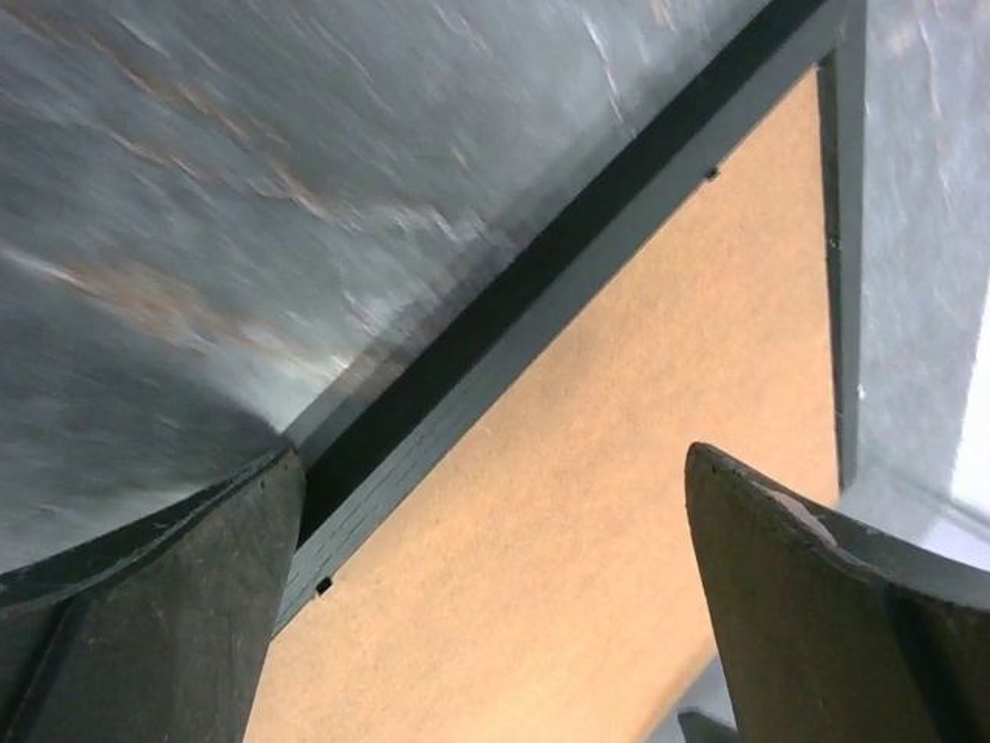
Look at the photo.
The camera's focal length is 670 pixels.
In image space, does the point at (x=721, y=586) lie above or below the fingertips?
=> Below.
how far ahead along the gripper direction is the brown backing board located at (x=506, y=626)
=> Around 0.8 centimeters.
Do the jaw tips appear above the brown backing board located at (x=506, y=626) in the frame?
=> Yes.
